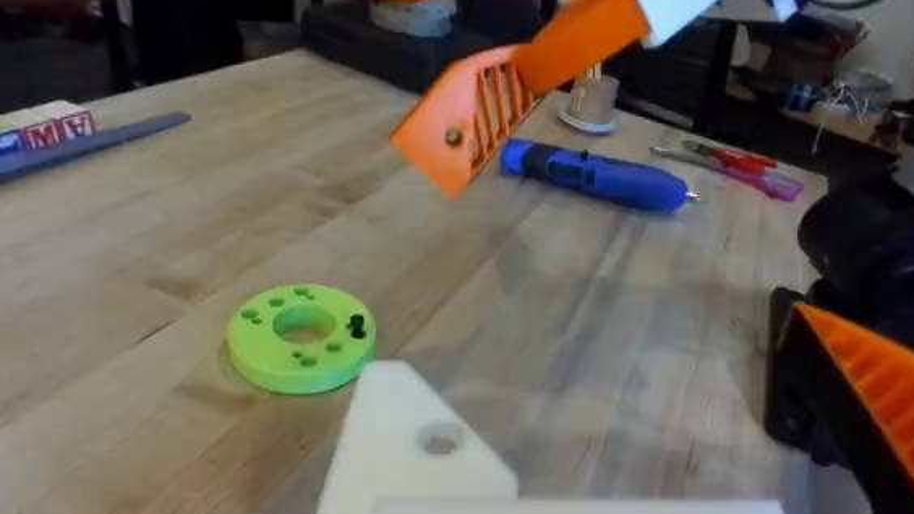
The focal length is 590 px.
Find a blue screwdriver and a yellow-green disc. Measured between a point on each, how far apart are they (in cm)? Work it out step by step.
Blue screwdriver: at (636, 185), depth ≈ 63.3 cm
Yellow-green disc: at (300, 331), depth ≈ 39.6 cm
Difference across the image ≈ 30.8 cm
Depth difference = 63.3 − 39.6 = 23.7 cm
Straight-line distance = √(difference across the image² + depth difference²) = √(30.8² + 23.7²) = 38.9 cm
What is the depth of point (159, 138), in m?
0.577
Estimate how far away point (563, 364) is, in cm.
42.7
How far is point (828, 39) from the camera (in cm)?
188.0
